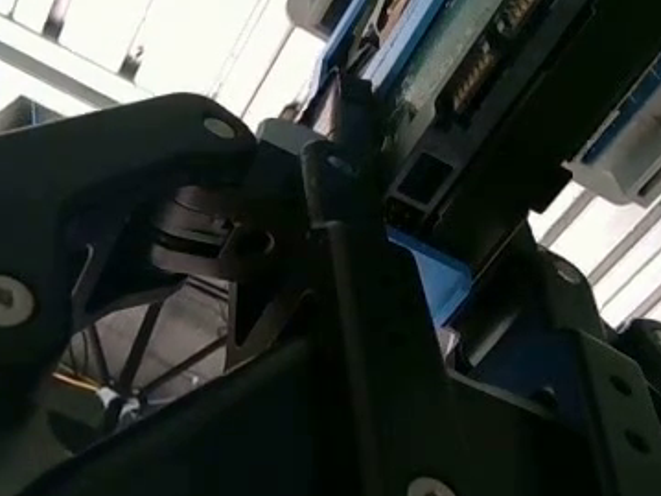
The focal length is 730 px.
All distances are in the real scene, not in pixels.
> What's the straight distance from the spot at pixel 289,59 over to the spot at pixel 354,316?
29.0 cm
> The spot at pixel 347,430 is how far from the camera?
7.2 cm
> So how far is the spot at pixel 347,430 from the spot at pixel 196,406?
1.5 cm
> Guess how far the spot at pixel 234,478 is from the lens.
6.8 cm
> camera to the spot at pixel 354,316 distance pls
8.3 cm
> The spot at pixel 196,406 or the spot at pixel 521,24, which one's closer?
the spot at pixel 196,406
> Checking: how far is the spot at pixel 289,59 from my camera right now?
35.5 cm
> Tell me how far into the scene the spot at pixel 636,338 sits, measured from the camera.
11.8 cm
